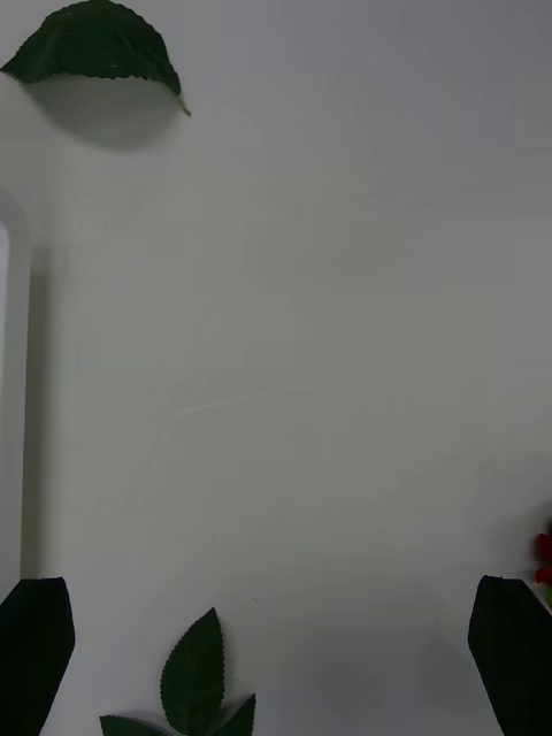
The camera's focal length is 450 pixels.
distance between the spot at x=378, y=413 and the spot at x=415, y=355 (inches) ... 1.8
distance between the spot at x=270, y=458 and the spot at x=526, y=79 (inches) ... 12.4
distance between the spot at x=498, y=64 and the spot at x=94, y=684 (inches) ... 19.3
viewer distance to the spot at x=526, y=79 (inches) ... 12.2
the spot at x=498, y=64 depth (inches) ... 12.1
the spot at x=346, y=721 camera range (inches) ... 11.7
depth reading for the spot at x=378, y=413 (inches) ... 11.8
